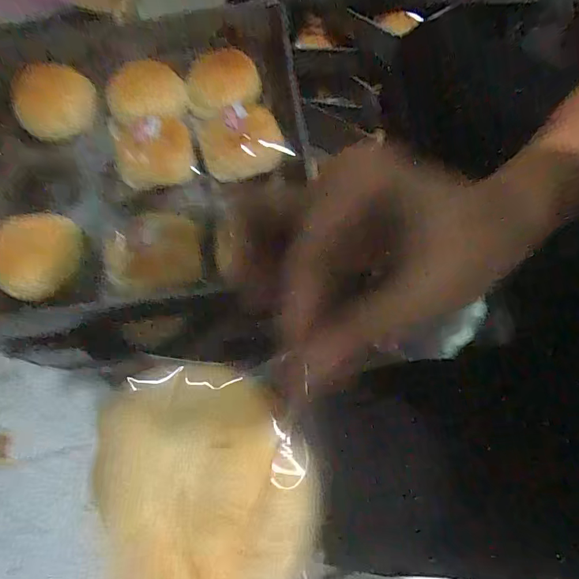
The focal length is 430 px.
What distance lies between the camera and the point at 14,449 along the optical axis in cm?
75.6

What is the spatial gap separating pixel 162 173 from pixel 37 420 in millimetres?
569

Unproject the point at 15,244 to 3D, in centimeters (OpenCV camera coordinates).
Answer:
(-29.0, -4.8, 44.3)

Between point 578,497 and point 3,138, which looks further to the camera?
point 3,138

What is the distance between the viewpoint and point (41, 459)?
75.5cm

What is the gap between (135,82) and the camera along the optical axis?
509mm

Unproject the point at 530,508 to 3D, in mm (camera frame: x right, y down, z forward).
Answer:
(163, 149, 297)

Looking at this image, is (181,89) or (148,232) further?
(181,89)

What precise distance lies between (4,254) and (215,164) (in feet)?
0.80

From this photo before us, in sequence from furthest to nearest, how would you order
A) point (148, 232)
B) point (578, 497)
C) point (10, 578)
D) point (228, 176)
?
point (10, 578) > point (228, 176) > point (148, 232) > point (578, 497)

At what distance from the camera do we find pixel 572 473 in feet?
0.96

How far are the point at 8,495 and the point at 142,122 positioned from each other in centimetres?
68.4

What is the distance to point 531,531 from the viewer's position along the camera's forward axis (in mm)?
293

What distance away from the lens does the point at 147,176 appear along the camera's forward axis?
48.7 centimetres

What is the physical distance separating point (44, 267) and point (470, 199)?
438 millimetres

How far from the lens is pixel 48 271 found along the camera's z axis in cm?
45.7

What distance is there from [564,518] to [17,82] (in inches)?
28.30

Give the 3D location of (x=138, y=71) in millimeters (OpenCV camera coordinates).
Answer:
(-182, -261, 514)

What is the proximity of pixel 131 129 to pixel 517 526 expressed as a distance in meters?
0.51

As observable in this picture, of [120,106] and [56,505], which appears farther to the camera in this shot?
[56,505]

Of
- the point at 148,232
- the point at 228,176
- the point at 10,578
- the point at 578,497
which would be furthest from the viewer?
the point at 10,578

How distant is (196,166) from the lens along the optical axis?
483mm

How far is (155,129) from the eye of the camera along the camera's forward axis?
0.49m
